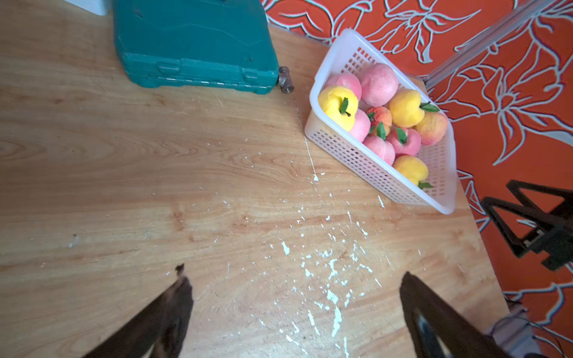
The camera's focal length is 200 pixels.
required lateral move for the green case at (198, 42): left
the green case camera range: 311mm
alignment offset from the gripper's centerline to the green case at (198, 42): left: 142mm; up: 117mm
